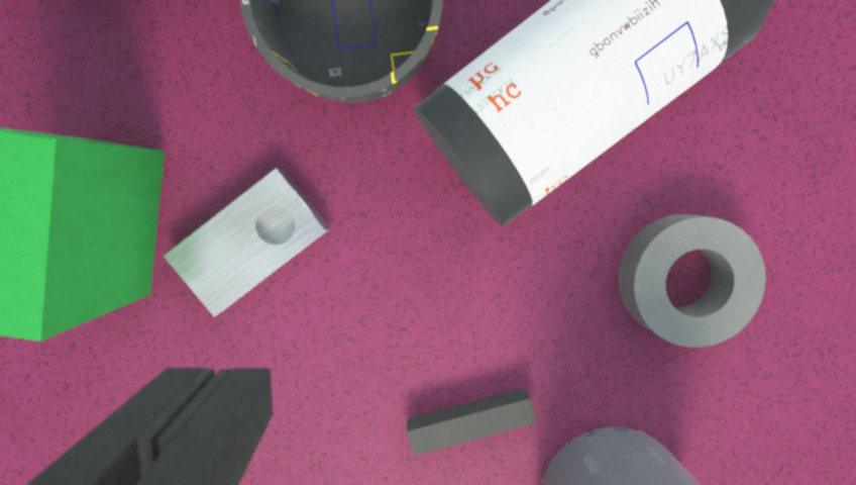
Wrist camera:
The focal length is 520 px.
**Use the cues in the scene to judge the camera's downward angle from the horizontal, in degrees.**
83

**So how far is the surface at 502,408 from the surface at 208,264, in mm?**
155

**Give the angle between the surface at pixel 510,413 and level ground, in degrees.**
0

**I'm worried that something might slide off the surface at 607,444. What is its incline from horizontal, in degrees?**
90

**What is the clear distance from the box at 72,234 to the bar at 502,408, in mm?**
141

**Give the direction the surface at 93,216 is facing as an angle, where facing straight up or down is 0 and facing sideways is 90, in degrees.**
90

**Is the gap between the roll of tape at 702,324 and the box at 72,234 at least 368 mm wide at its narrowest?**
No.

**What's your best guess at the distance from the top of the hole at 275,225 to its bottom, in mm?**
6

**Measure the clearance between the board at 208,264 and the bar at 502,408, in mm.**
100

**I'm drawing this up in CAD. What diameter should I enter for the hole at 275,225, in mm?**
18

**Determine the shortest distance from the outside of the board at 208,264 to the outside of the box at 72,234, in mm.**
9

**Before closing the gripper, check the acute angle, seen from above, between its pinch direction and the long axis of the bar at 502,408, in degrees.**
15

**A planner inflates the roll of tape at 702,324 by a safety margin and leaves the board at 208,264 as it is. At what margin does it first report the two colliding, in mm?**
143

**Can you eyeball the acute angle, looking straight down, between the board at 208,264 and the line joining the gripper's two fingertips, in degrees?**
37

